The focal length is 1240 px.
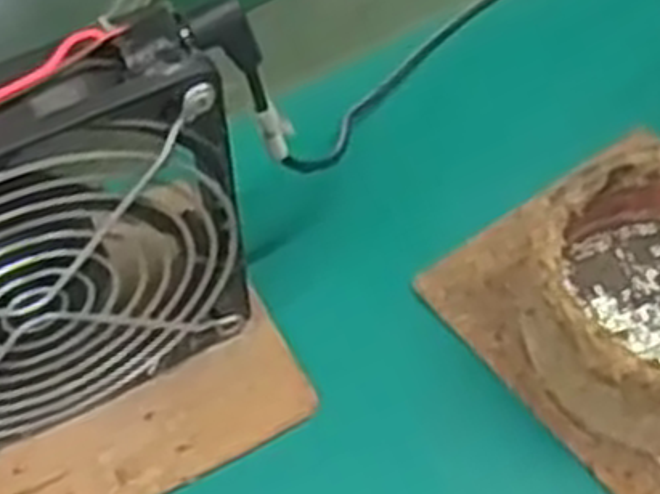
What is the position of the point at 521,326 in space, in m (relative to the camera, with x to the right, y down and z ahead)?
(0.057, 0.024, 0.374)

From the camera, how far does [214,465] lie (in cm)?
35.6

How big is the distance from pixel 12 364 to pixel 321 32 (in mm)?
190

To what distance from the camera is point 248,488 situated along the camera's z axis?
1.156 ft

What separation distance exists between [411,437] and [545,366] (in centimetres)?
4.5

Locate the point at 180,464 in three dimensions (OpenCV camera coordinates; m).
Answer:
(-0.043, 0.063, 0.357)

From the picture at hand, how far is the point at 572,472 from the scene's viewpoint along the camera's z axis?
0.355 metres

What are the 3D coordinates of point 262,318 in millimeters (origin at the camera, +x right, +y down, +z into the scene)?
(-21, 22, 382)

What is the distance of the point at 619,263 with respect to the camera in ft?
1.281

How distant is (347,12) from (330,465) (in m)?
0.187

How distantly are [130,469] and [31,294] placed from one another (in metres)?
0.071

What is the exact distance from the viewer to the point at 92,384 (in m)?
0.350

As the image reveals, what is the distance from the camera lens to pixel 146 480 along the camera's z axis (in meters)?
0.354

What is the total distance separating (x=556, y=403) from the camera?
364 mm

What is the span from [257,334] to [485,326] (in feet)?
0.226

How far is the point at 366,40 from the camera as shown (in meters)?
0.455

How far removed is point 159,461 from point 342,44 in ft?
0.580

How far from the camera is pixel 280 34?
46.0 cm
